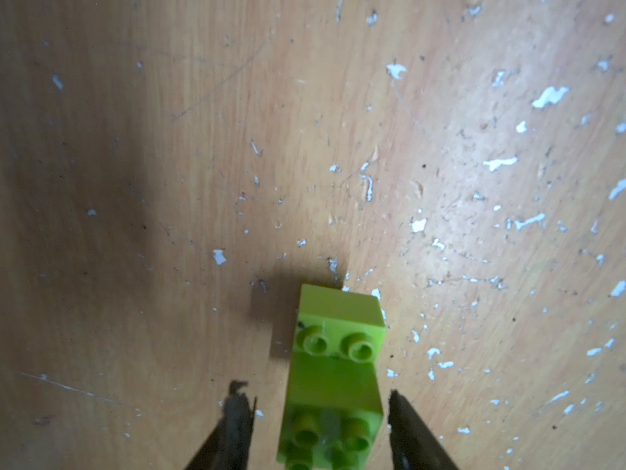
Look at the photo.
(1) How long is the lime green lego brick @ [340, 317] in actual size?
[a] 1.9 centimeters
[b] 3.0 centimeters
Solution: b
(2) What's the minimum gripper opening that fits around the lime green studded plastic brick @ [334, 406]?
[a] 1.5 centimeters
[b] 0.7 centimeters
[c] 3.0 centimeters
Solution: c
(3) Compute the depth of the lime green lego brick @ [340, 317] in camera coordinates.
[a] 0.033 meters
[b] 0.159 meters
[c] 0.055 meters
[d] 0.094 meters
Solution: d
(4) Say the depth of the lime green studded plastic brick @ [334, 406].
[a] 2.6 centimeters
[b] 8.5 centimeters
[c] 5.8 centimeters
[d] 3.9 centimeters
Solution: b
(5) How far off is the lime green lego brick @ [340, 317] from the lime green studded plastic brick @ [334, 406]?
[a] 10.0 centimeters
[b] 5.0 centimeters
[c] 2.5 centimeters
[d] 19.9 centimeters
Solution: c
